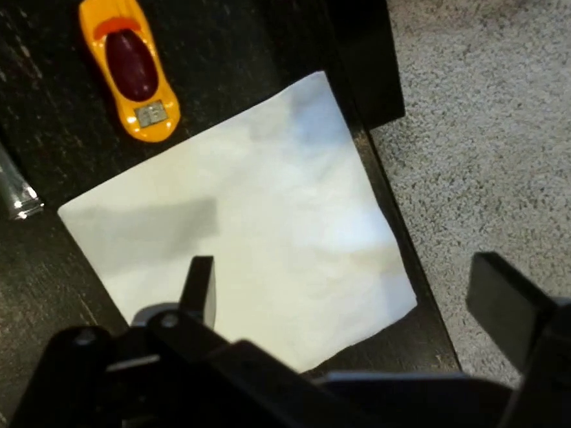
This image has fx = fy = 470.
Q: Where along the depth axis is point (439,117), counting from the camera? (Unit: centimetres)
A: 75.0 centimetres
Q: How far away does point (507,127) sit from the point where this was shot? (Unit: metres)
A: 0.783 metres
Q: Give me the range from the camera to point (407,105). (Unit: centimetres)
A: 73.1 centimetres
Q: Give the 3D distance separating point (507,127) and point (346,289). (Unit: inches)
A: 23.8 inches
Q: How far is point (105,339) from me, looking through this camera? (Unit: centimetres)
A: 10.5 centimetres
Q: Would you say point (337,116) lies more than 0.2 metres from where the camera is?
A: Yes
